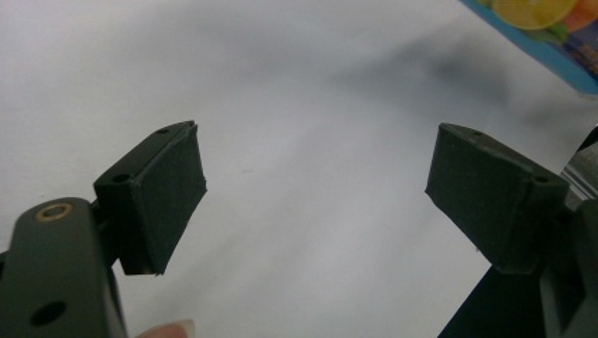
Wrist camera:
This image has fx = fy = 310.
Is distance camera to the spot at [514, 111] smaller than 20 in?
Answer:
yes
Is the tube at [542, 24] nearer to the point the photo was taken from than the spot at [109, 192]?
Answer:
no
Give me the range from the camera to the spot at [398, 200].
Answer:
7.4 in
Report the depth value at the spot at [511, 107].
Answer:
9.9 in
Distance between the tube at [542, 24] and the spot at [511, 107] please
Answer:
4.7 in
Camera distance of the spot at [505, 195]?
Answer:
3.0 in
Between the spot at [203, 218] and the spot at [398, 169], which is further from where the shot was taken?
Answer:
the spot at [398, 169]
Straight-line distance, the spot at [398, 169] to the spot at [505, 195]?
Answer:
4.8 in
